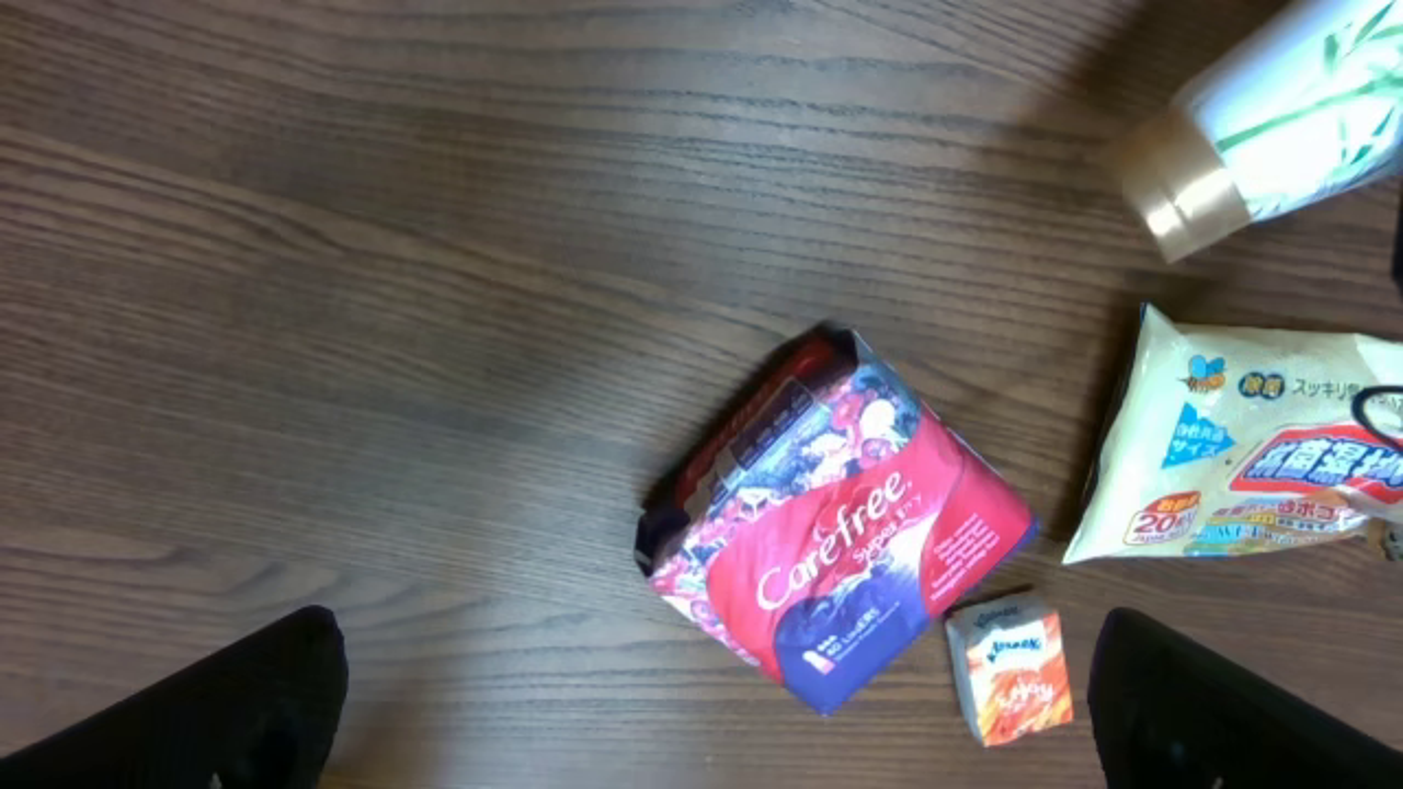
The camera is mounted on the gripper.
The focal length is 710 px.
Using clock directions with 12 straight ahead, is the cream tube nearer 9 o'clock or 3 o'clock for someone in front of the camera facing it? 9 o'clock
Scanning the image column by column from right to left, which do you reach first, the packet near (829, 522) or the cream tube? the cream tube
